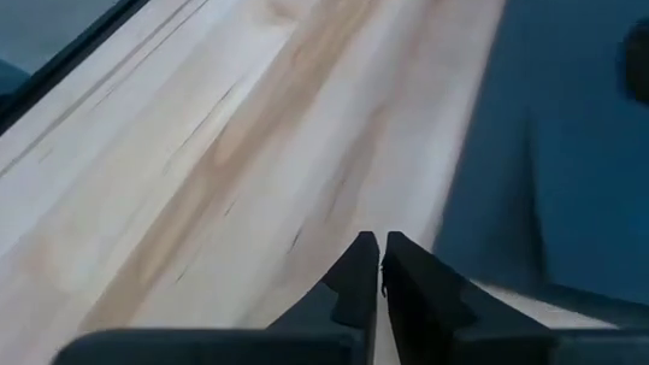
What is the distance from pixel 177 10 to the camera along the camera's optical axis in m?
0.212

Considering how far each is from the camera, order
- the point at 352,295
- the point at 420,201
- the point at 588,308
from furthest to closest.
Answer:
the point at 420,201
the point at 588,308
the point at 352,295

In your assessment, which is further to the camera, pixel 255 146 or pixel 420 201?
pixel 255 146

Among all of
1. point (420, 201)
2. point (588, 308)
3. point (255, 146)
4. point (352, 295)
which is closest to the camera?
point (352, 295)

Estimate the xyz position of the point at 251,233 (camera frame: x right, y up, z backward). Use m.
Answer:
(-0.024, -0.017, -0.132)

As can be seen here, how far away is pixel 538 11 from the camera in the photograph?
16.8 centimetres

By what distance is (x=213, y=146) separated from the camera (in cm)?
15.5

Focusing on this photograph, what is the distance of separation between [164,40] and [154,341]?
196 mm

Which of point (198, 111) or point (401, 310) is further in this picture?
point (198, 111)

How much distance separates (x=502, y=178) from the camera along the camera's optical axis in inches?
5.03

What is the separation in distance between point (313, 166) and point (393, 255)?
2.40 inches

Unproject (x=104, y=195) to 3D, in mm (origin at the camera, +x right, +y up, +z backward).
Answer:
(-83, -5, -150)

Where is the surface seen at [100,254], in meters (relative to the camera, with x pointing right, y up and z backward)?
(-0.076, -0.025, -0.137)

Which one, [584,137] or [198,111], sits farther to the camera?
[198,111]

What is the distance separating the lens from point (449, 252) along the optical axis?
0.117 m

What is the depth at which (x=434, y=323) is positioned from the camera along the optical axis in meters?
0.063

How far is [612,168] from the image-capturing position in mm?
123

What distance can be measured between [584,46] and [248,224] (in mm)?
150

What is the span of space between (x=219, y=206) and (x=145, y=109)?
6.7cm

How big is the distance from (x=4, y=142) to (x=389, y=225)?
17.1 cm

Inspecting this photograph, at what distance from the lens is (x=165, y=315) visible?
0.397ft

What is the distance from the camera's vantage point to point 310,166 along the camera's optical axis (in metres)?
0.142
